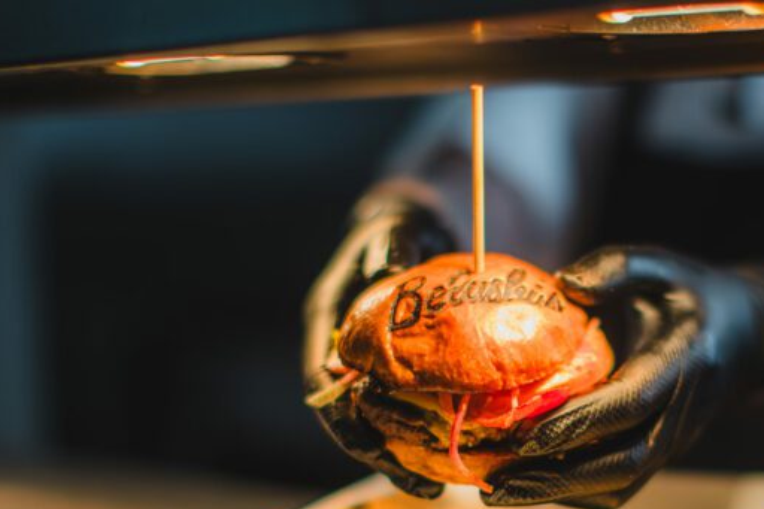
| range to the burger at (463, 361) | 70.3 cm |
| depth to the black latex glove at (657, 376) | 71.9 cm |
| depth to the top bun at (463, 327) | 70.7 cm |
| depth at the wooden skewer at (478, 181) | 71.0 cm |
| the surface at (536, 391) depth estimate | 72.1 cm |
